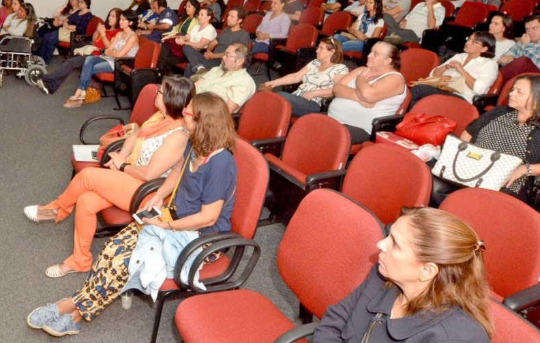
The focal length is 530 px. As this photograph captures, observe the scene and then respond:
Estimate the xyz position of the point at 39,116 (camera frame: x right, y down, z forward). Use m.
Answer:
(-2.44, -0.58, 5.42)

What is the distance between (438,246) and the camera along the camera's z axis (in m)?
1.44

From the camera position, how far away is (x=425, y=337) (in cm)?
144

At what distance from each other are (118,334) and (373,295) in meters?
1.37

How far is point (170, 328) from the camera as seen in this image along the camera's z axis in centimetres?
257

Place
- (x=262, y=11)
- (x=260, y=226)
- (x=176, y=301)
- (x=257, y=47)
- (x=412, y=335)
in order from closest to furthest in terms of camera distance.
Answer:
(x=412, y=335) → (x=176, y=301) → (x=260, y=226) → (x=257, y=47) → (x=262, y=11)

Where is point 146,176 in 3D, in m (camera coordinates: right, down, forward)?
(-0.65, 0.03, 2.78)

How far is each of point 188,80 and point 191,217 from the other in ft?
3.39

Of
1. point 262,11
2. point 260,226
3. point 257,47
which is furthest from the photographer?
point 262,11

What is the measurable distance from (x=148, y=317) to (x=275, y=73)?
5.51 metres

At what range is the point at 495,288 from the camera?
7.17 ft

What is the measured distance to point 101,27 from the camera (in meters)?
6.34

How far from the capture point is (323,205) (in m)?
2.05

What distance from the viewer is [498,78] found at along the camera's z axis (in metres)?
4.65

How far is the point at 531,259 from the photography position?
2.03 m

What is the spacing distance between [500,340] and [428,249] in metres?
0.32

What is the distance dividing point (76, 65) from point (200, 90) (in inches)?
96.5

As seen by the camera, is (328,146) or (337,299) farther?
(328,146)

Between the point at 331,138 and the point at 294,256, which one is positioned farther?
the point at 331,138

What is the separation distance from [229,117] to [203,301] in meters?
0.84

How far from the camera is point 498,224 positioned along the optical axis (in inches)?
84.3

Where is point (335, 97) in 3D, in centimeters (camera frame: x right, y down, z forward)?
(51, -60, 431)

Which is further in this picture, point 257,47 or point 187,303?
point 257,47
